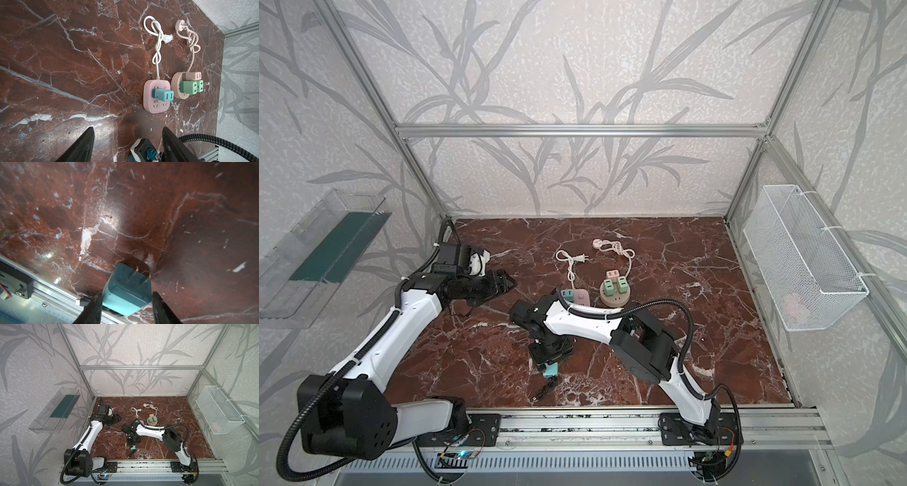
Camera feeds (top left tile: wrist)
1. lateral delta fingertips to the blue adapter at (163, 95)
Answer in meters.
right 0.091 meters
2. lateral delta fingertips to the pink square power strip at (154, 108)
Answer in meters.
right 0.080 meters
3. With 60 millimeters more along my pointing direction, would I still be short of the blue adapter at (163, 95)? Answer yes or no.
yes
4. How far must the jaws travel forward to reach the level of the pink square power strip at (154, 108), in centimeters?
~15.2 centimeters
